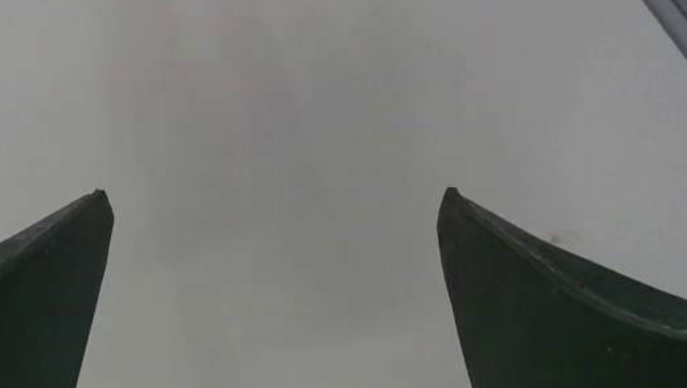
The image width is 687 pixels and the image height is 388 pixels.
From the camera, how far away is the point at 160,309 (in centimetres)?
24.0

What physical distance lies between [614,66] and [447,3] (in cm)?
8.4

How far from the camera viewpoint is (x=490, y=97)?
0.278 m

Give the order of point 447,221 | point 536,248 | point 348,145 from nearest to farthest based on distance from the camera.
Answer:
point 536,248 → point 447,221 → point 348,145

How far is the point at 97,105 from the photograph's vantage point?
0.888 feet

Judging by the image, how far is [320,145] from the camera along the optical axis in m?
0.267

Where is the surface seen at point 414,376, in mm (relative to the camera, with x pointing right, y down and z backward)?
(27, 71, -236)

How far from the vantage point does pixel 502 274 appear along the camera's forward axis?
0.113m

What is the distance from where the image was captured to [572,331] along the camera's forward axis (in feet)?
0.292

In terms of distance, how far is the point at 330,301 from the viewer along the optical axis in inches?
9.60

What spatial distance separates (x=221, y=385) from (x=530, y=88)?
0.192m

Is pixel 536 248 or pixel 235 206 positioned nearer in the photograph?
pixel 536 248

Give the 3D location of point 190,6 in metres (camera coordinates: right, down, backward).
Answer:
(-0.081, -0.099, -0.292)

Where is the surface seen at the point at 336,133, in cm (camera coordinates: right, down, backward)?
(-0.4, -2.9, -26.9)

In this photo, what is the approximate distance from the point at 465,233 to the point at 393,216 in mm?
123

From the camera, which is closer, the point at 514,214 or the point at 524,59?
the point at 514,214

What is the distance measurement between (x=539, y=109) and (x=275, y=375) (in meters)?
0.168

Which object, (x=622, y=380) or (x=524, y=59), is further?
(x=524, y=59)

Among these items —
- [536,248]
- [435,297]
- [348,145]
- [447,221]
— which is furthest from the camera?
[348,145]

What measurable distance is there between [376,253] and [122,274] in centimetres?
11.0

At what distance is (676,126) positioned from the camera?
0.275 metres

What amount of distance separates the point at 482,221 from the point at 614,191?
0.161 metres

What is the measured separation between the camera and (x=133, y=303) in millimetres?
240
